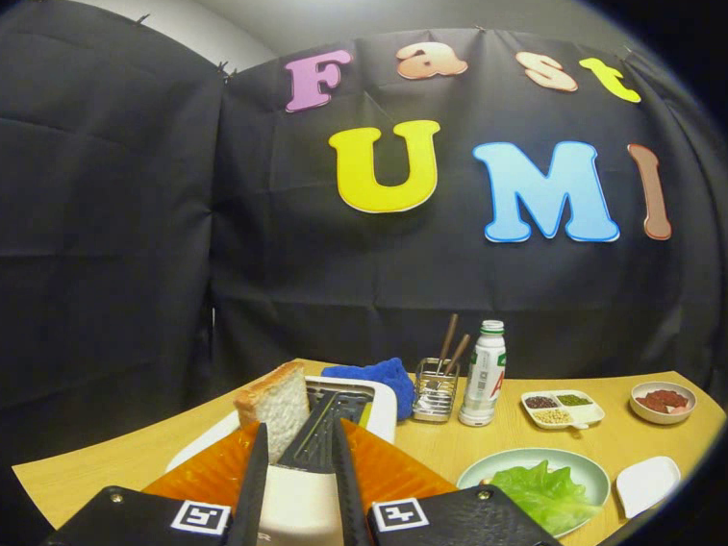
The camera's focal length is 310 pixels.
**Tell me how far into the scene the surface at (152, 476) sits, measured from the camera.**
Approximately 0.242 m

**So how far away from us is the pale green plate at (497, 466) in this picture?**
Approximately 0.318 m

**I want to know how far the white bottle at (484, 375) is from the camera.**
Approximately 0.450 m

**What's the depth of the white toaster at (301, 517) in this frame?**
Approximately 0.088 m

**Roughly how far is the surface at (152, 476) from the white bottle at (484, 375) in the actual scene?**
Approximately 0.505 m

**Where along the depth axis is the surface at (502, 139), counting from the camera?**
Approximately 0.714 m

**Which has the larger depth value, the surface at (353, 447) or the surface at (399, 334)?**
The surface at (399, 334)

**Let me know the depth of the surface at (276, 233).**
Approximately 0.896 m

